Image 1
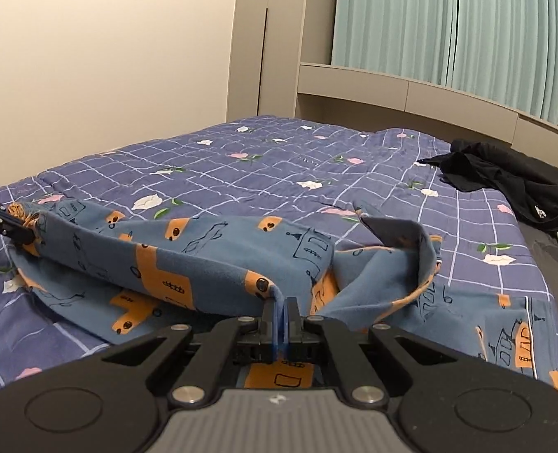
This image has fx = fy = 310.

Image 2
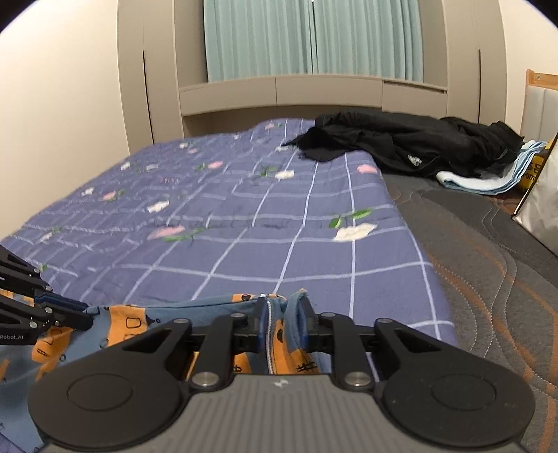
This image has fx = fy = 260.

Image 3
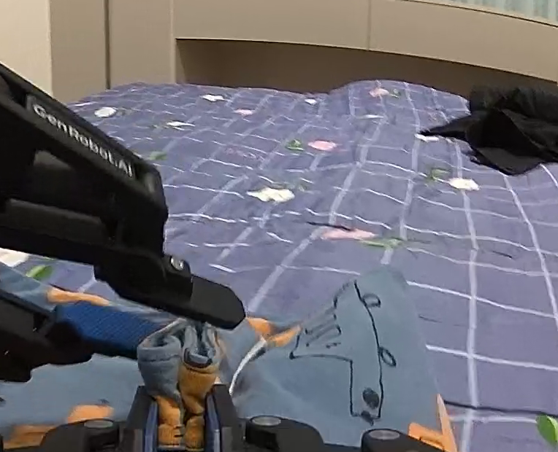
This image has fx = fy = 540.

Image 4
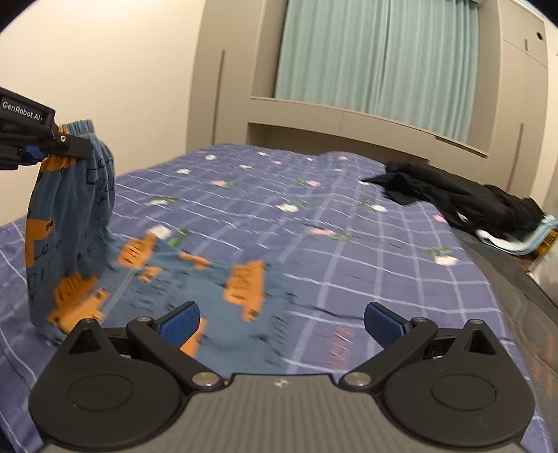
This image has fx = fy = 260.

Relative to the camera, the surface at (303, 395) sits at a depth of 5 centimetres.
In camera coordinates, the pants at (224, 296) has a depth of 27 centimetres.
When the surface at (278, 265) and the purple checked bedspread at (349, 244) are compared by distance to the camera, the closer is the surface at (278, 265).
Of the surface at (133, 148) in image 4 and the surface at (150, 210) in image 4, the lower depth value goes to the surface at (150, 210) in image 4.
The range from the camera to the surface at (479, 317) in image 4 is 27 centimetres.
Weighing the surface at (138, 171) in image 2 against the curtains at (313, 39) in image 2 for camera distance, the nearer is the surface at (138, 171) in image 2.
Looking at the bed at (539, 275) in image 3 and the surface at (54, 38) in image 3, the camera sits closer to the bed at (539, 275) in image 3.
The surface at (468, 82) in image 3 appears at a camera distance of 177 centimetres.
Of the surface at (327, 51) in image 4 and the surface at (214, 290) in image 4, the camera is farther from the surface at (327, 51) in image 4.
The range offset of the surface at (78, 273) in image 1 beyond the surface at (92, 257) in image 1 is 4 centimetres.
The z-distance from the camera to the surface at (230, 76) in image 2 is 180 centimetres.
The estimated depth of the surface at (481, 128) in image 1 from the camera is 138 centimetres.
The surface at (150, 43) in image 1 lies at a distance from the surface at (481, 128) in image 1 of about 191 centimetres.
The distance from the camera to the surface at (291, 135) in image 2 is 88 centimetres.
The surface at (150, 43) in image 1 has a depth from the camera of 138 centimetres.
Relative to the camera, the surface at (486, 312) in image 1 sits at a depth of 24 centimetres.
